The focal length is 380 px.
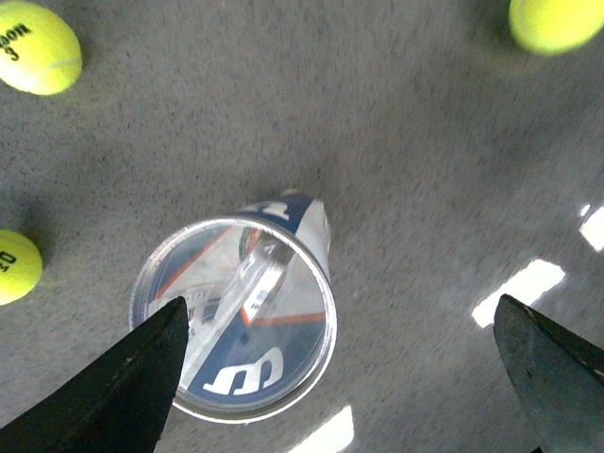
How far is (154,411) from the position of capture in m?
0.082

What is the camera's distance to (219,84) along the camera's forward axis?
1.076 feet

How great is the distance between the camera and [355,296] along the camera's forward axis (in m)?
0.338

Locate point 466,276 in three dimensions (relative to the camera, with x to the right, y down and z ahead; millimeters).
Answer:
(144, 39, 327)

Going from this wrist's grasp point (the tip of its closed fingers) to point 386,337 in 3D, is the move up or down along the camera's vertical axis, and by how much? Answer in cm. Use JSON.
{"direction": "down", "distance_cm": 7.4}

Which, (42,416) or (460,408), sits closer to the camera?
(42,416)

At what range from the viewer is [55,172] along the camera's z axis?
35.1 cm

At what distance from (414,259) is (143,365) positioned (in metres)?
0.286

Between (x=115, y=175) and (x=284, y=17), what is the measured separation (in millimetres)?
205

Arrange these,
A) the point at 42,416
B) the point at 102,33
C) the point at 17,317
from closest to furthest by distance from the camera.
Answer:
1. the point at 42,416
2. the point at 102,33
3. the point at 17,317

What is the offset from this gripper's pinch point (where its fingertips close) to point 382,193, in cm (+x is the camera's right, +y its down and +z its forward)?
(6.1, -5.4, 22.3)

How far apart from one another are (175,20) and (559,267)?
0.394 metres

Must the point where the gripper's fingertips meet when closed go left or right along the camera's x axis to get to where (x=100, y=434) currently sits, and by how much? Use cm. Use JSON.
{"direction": "left", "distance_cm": 4.2}

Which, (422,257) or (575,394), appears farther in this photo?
(422,257)

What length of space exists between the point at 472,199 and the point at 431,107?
0.279 feet

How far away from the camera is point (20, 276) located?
0.319m

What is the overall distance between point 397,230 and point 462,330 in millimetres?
107

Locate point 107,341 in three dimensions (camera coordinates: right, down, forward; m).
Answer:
(-0.189, 0.106, 0.363)

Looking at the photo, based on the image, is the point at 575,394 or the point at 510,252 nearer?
the point at 575,394

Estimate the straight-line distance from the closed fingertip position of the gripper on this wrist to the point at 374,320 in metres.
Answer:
0.250

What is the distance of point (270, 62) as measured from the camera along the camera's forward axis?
0.321 metres

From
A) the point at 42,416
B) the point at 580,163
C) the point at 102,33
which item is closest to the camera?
the point at 42,416

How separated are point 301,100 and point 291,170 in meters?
0.060

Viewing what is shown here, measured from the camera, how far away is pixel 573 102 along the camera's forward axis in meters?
0.303

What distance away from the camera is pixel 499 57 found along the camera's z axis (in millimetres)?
303

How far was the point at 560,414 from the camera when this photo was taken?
0.248ft

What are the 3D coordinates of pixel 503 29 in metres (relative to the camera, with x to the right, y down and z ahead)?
(0.163, -0.163, 0.301)
